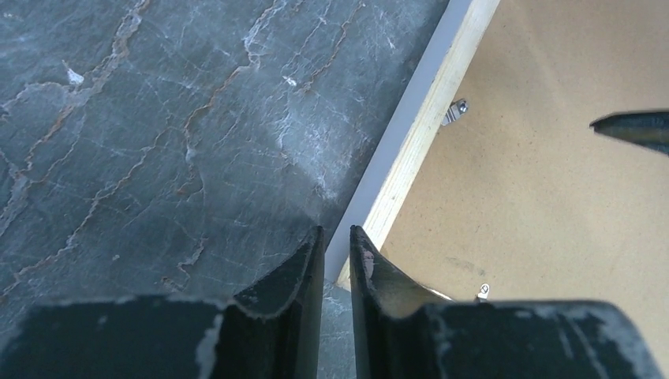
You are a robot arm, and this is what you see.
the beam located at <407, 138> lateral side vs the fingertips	Right.
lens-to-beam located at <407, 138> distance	16.1 cm.
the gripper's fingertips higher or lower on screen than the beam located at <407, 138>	Lower.
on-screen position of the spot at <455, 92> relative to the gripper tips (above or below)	Above.
